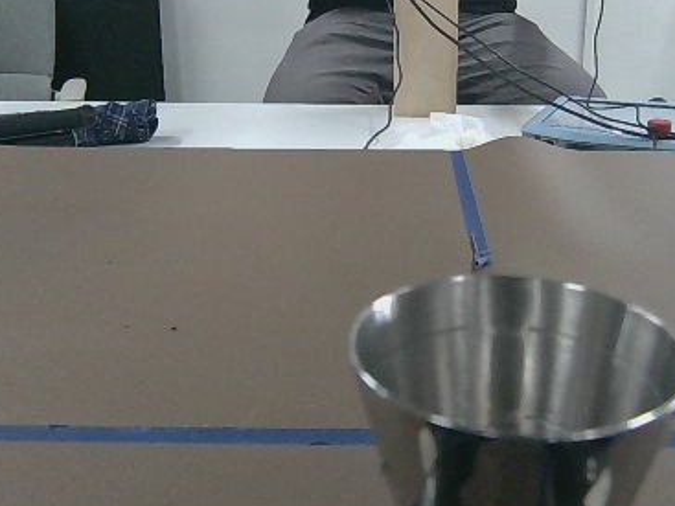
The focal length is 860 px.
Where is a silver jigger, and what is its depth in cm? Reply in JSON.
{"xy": [523, 396], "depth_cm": 15.3}
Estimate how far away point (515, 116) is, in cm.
128.6
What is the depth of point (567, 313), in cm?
14.6
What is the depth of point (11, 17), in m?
2.244
